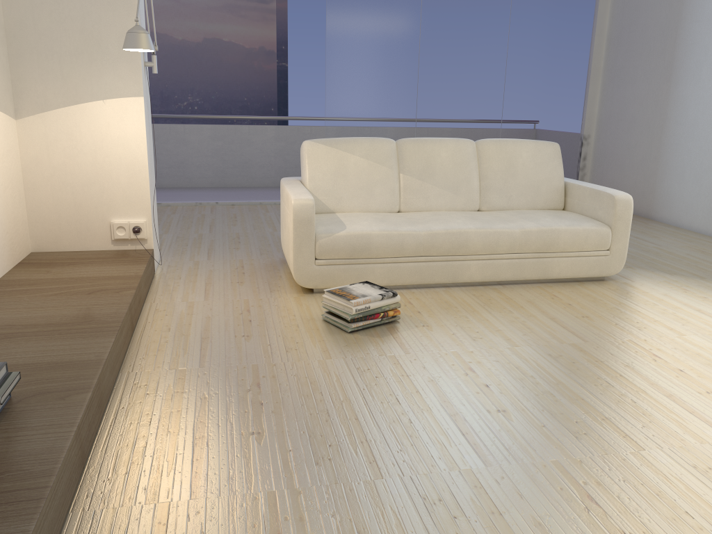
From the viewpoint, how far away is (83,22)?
11.4 ft

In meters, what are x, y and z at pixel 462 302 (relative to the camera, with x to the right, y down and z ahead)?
(0.61, 0.20, 3.50)

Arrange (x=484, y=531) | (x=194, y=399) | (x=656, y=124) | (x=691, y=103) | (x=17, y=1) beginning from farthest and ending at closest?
(x=656, y=124)
(x=691, y=103)
(x=17, y=1)
(x=194, y=399)
(x=484, y=531)

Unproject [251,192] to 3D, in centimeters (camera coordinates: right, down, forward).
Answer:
(-120, -85, 710)

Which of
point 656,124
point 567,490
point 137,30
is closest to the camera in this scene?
point 567,490

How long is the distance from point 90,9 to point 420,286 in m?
2.47

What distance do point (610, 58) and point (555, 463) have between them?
6033 mm

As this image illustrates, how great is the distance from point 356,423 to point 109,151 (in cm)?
245

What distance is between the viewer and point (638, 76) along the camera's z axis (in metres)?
6.33

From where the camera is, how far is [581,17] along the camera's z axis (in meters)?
6.76

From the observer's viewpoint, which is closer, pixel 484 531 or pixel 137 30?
pixel 484 531

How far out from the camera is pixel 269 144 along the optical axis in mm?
7484

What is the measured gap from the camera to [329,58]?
249 inches

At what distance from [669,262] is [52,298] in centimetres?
406

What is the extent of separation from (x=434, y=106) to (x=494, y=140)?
2.51m

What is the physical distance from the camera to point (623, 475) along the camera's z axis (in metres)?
1.90

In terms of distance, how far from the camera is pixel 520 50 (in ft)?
22.0

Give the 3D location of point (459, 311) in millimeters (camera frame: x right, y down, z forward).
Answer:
(561, 244, 3349)

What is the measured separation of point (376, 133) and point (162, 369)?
15.0 ft

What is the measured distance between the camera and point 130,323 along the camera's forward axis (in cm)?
285

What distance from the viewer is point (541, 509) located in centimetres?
173

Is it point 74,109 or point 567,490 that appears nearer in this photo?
point 567,490
